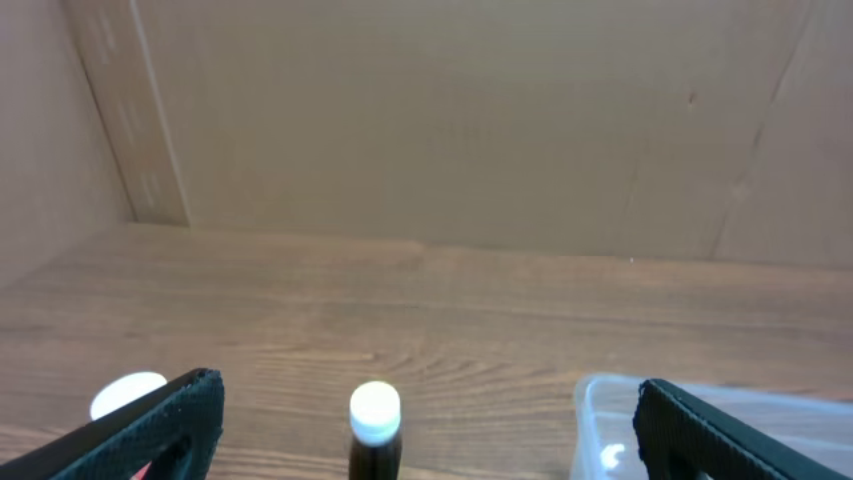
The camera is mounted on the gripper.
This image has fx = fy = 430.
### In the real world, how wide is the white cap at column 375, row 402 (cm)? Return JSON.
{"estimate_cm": 2.8}

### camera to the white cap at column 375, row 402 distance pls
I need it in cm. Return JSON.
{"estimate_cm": 25.6}

